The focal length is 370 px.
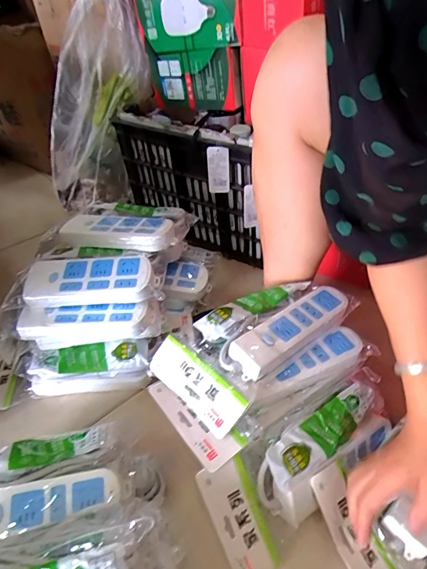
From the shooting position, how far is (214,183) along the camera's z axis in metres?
0.72

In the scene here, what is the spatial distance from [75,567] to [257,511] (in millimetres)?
202

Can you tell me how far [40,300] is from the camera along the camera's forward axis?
1.864ft

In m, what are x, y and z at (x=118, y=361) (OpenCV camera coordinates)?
(-0.149, 0.121, 0.584)

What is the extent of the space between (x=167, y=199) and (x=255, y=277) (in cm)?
27.7

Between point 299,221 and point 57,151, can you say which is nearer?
point 299,221

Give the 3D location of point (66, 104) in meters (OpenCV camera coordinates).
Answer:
(-0.322, -0.394, 0.835)

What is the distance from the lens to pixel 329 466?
1.444 ft

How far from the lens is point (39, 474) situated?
44.5cm

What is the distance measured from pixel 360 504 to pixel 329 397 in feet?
0.51

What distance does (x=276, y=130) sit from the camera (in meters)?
0.44

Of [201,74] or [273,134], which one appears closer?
[273,134]

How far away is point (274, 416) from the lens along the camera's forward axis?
1.511 feet

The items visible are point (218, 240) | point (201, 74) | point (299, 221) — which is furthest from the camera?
point (218, 240)

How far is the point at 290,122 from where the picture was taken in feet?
1.40

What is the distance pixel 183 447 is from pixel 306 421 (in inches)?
8.36

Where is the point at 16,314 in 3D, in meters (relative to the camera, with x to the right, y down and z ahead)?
(-0.305, 0.047, 0.587)

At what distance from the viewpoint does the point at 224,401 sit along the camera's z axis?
43.5 cm

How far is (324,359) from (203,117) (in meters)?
0.54

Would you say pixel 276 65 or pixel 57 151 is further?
pixel 57 151

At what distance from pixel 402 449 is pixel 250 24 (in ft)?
2.13

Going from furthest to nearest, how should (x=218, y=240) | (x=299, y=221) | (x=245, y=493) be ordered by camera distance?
(x=218, y=240), (x=299, y=221), (x=245, y=493)

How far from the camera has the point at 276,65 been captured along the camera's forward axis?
1.376 ft
